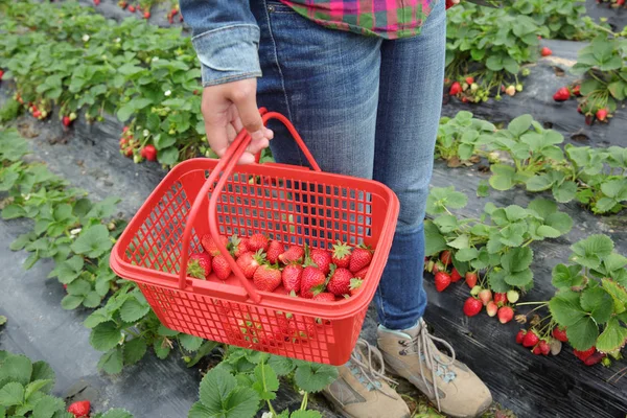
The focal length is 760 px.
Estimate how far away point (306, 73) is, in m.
0.829
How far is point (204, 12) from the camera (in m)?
0.762
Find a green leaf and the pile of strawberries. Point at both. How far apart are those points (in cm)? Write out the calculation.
Green leaf: at (314, 376), depth ≈ 102.5 cm
Pile of strawberries: at (287, 266), depth ≈ 95.2 cm
Difference across the image ≈ 15.7 cm
Depth difference = 102.5 − 95.2 = 7.3 cm
Distance = √(difference across the image² + depth difference²) = √(15.7² + 7.3²) = 17.3 cm
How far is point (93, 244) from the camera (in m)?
1.299
